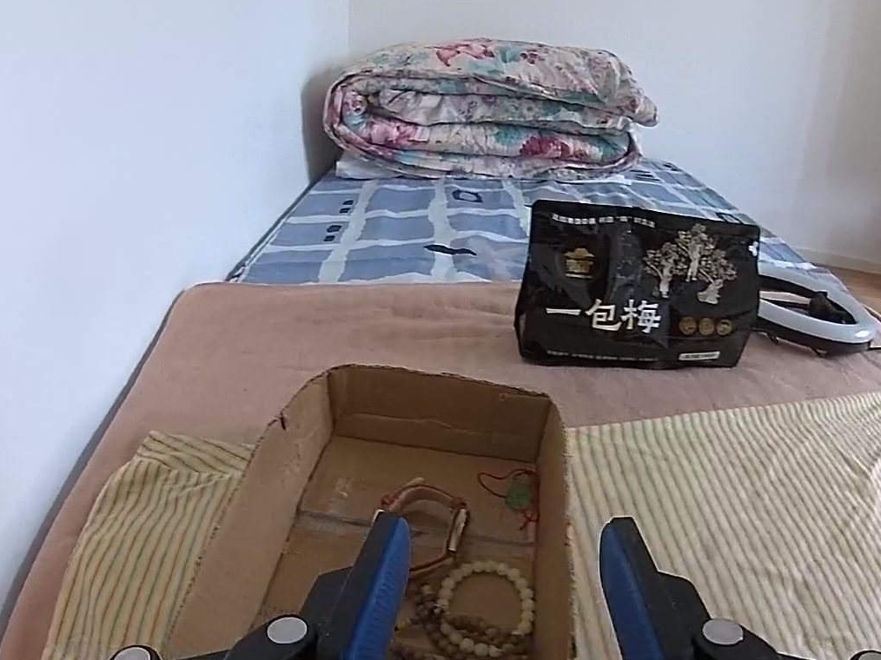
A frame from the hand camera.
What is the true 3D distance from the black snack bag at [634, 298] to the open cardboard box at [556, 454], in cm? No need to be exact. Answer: 22 cm
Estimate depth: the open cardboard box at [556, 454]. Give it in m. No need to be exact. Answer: 0.32 m
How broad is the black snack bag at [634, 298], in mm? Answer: 147 mm
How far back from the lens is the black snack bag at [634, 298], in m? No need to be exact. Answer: 0.48 m
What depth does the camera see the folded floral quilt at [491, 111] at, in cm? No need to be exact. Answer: 106 cm
